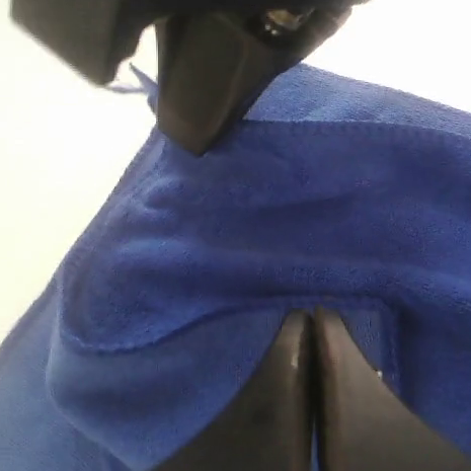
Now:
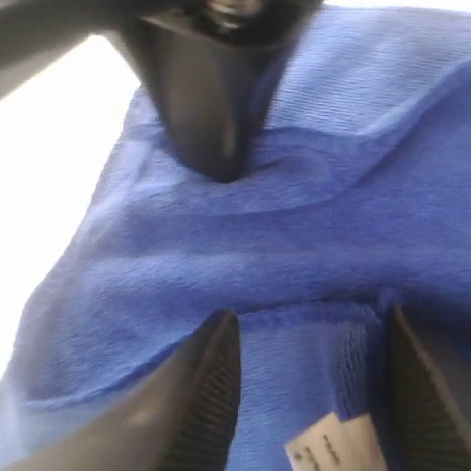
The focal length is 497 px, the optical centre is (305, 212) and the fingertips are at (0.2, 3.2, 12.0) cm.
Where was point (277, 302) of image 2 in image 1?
[289, 291]
